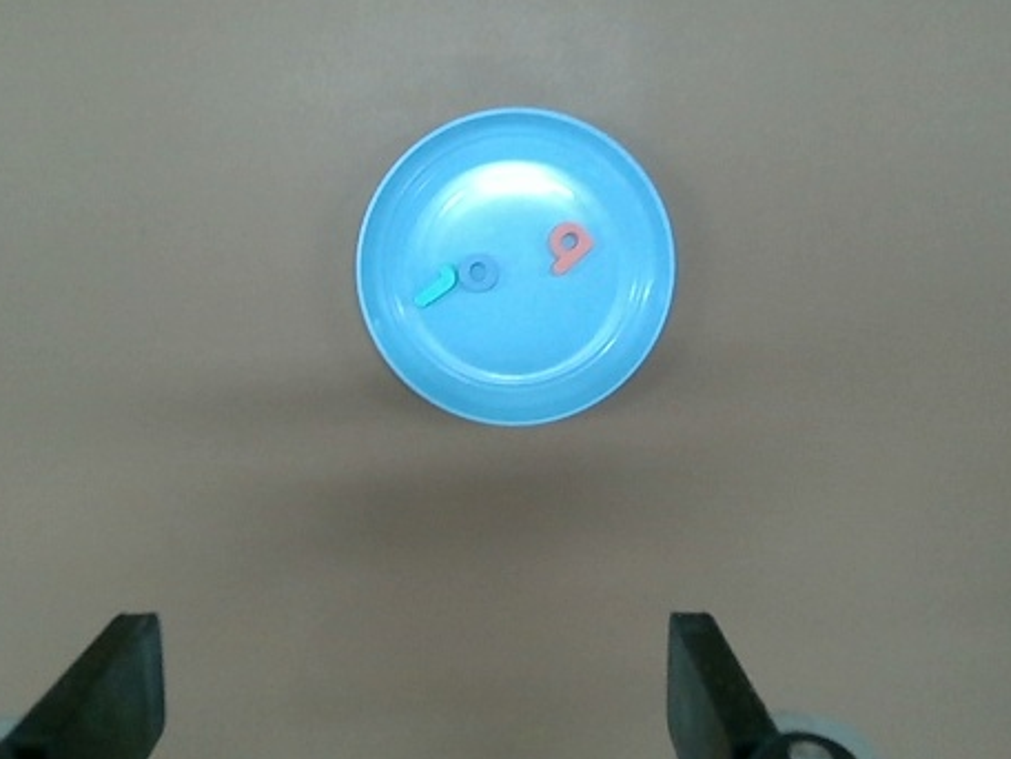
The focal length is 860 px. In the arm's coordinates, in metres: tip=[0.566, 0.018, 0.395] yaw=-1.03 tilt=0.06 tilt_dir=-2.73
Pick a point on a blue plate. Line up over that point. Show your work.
Blue plate: at (511, 369)
Spot straight below the gripper: (461, 312)
Error right in the picture ≈ 0.031 m
Error up in the picture ≈ -0.037 m
Picture right, in the arm's axes = (cos(yaw), sin(yaw)) = (cos(-1.03), sin(-1.03)) = (0.515, -0.857)
Picture up, in the arm's axes = (-sin(yaw), cos(yaw)) = (0.857, 0.515)
Move = error right × picture right + error up × picture up = 0.031 × (0.515, -0.857) + (-0.037) × (0.857, 0.515) = (-0.016, -0.046) m
Goal = tip + move = (0.566, 0.018) + (-0.016, -0.046) = (0.550, -0.028) m
Distance to move = √((-0.016)² + (-0.046)²) = 0.049 m
Lined up before the move (within 0.02 m)? 0.049 ≥ 0.02, so no
